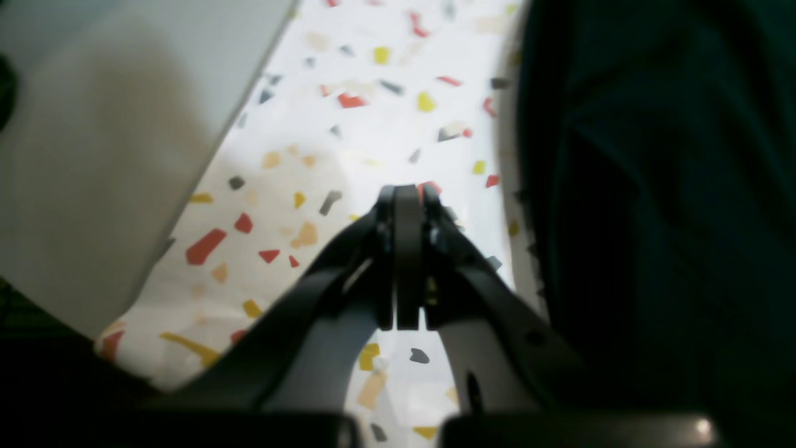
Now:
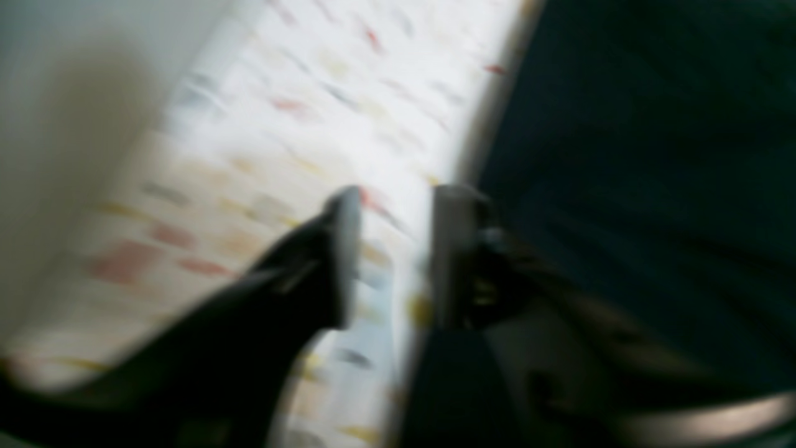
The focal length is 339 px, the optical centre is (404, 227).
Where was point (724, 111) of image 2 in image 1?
out of view
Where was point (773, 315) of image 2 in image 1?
out of view
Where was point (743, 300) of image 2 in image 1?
out of view
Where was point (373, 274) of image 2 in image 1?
hidden
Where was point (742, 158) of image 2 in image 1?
out of view
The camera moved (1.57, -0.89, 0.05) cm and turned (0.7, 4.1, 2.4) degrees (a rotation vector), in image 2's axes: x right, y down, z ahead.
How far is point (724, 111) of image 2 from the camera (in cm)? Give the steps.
Match in image 1: out of view, so can't triangulate
Depth ≈ 18.7 cm
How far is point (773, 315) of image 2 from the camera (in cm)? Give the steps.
Match in image 1: out of view, so can't triangulate
Depth ≈ 16.4 cm
